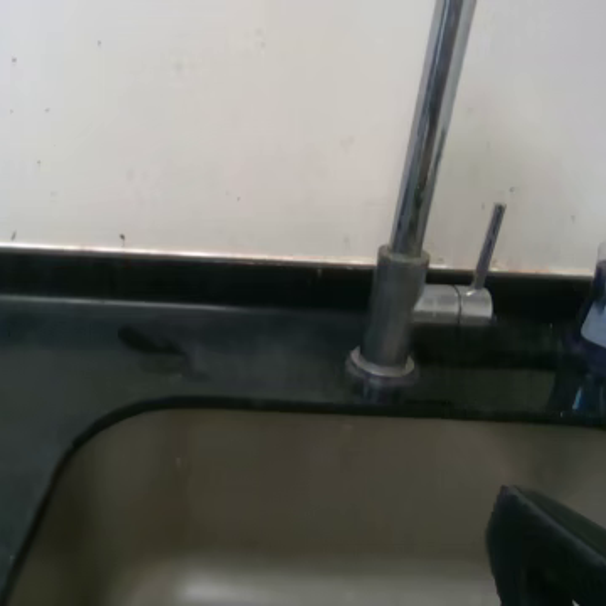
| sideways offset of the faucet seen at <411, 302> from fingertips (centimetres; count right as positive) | +13 |
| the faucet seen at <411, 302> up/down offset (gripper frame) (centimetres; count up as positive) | -11 |
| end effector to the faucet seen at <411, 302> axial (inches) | 11 |
